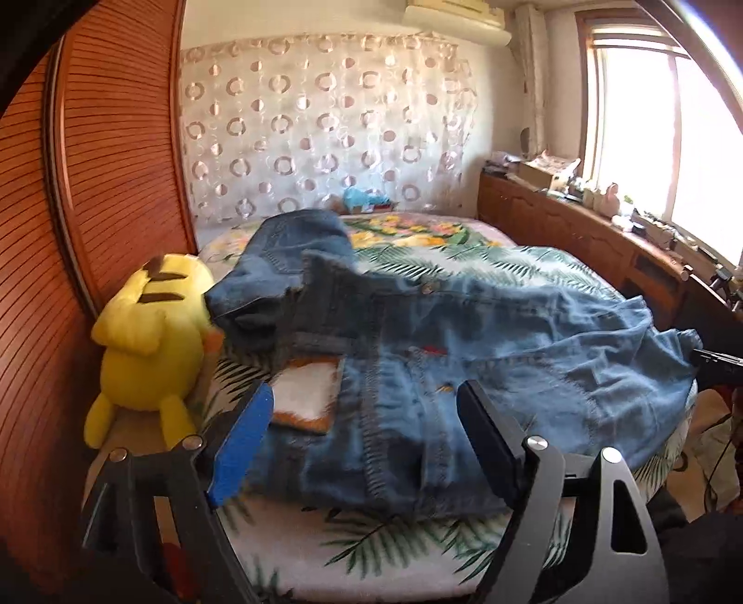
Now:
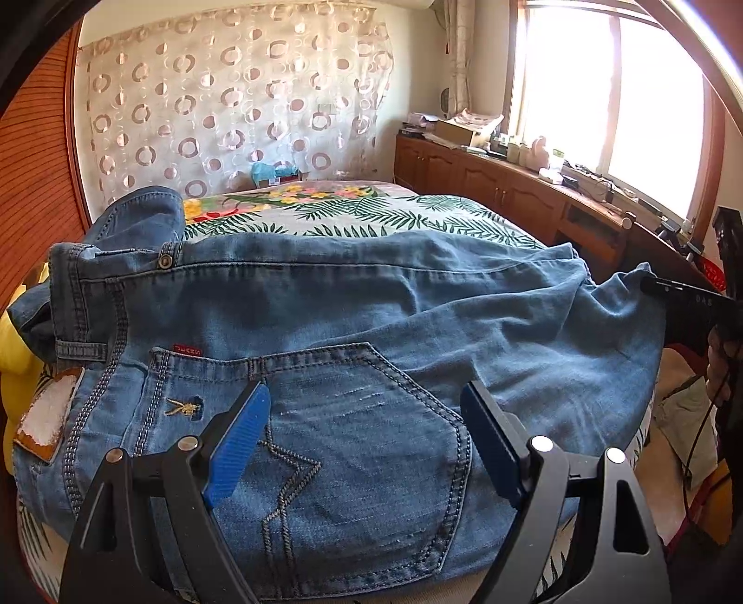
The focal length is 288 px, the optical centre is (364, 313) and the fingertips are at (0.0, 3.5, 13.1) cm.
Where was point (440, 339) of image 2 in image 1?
[574, 356]
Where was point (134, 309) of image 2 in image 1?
[393, 317]
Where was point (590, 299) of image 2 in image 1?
[653, 339]
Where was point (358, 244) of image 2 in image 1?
[527, 293]
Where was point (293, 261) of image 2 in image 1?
[498, 300]
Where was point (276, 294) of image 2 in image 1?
[485, 319]
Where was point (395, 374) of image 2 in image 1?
[558, 372]
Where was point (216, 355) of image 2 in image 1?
[453, 355]
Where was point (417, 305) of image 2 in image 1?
[555, 335]
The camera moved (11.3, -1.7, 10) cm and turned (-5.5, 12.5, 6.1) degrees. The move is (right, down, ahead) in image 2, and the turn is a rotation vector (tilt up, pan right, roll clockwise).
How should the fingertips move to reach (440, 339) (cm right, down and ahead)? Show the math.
Match in image 1: (574, 356)
Lens distortion: too large to triangulate
Depth by eye ~ 18.1 cm
Right of the camera = (x - centre x) * depth / focal length = (440 - 364) * 18.1 / 288 = 4.8 cm
Down from the camera = (y - centre y) * depth / focal length = (339 - 313) * 18.1 / 288 = 1.6 cm
From the fingertips = (right, down, depth) - fingertips = (4.8, 1.6, 18.1) - (0.0, 3.5, 13.1) = (4.8, -1.9, 5.0) cm
If I closed now, would that point be between the fingertips? no
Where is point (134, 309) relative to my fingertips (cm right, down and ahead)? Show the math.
Match in image 1: (393, 317)
Lens distortion: too large to triangulate
Depth by eye ~ 13.6 cm
Right of the camera ~ -14.3 cm
Down from the camera ~ -0.2 cm
From the fingertips = (right, down, depth) - fingertips = (-14.3, -0.2, 13.6) - (0.0, 3.5, 13.1) = (-14.3, -3.7, 0.5) cm
If I closed now, would that point be between the fingertips? no
